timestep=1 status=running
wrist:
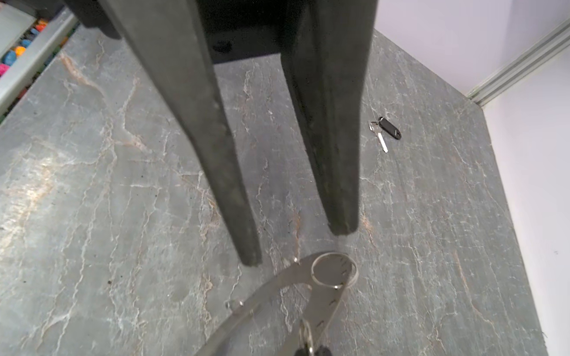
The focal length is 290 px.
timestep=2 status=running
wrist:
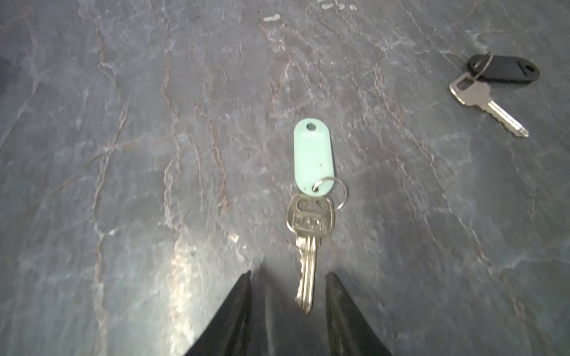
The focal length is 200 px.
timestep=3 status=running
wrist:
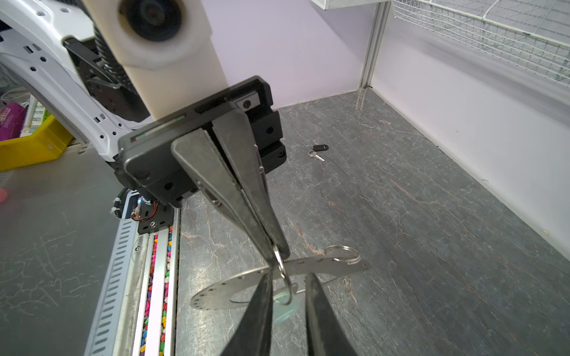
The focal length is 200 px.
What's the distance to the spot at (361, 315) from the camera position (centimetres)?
Approx. 33.1 cm
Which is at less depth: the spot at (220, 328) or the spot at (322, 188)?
The spot at (220, 328)
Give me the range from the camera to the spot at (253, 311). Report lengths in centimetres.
Approx. 7.1 cm
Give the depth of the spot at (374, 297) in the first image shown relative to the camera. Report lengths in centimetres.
Approx. 31.1 cm
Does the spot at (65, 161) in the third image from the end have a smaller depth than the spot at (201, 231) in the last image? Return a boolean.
True
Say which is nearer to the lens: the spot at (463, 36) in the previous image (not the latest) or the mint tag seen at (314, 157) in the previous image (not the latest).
The mint tag seen at (314, 157) in the previous image (not the latest)
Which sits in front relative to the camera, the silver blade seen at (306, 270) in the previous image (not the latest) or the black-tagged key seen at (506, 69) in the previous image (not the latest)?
The silver blade
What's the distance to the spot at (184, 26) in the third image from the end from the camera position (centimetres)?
Approx. 6.9 cm
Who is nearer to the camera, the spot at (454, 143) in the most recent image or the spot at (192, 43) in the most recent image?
The spot at (192, 43) in the most recent image
